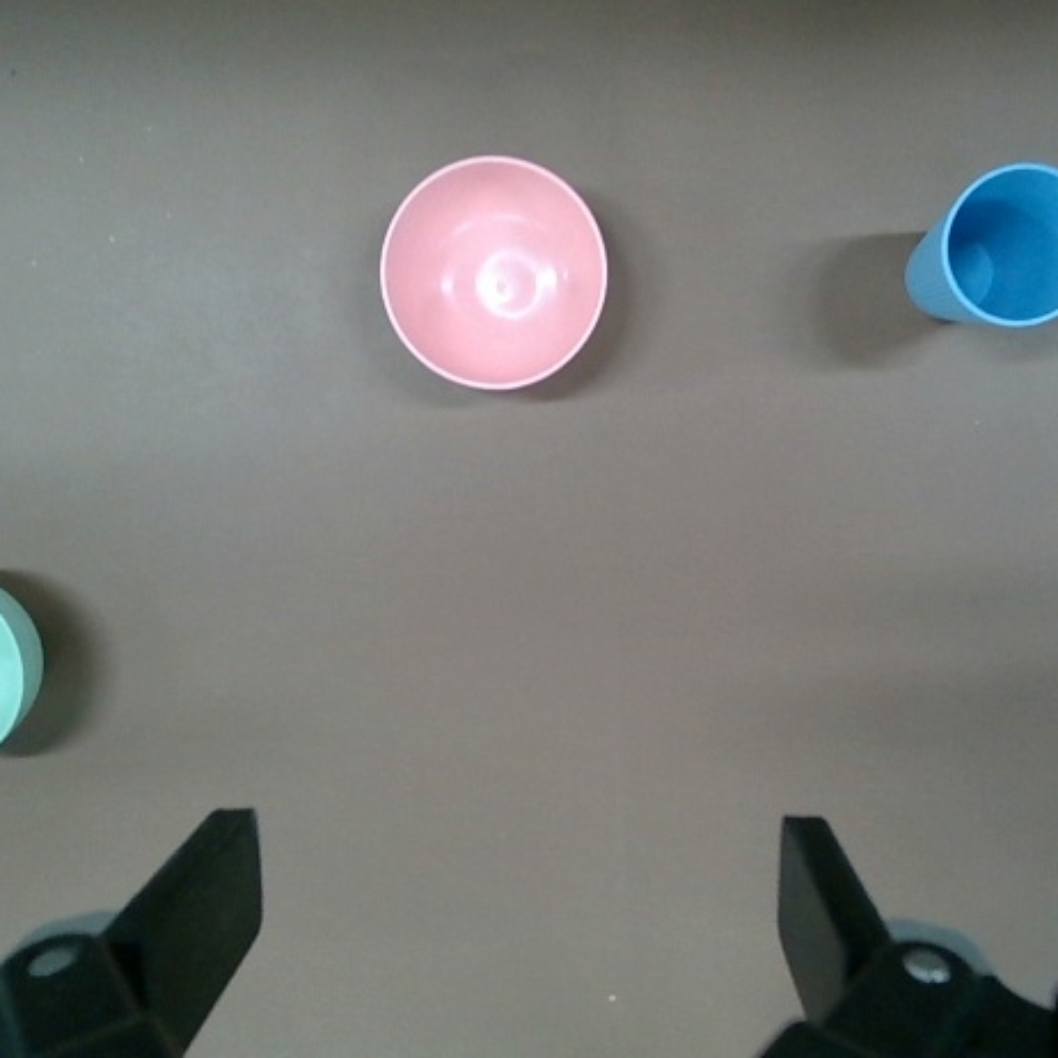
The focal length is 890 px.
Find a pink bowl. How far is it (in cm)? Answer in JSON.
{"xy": [493, 269], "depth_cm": 56.5}
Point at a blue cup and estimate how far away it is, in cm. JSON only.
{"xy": [1011, 257], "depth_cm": 53.8}
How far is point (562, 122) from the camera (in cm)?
56.8
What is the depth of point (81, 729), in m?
0.630
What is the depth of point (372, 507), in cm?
60.1
